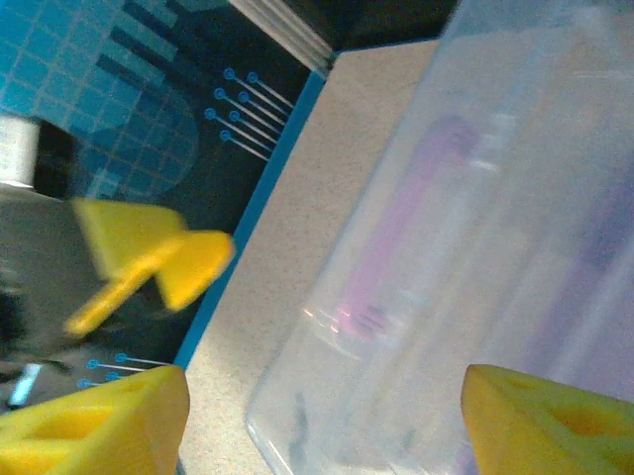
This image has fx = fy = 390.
Who's farther from the camera here, the spot at (533, 296) or the spot at (114, 67)?
=> The spot at (114, 67)
Is the spot at (145, 440) less than 0.04 m away from where the picture was taken? Reply YES or NO.
=> NO
Do you think the spot at (108, 307) or the spot at (201, 403) is closer to the camera?
=> The spot at (108, 307)
What distance separates the spot at (66, 77) from the camera (metres)?
=> Roughly 0.519 m
Work out how far the spot at (145, 440) is from the spot at (66, 77). In metres, please.
=> Roughly 0.601 m
Depth reading at the spot at (595, 325) (metres)?
=> Roughly 0.252 m
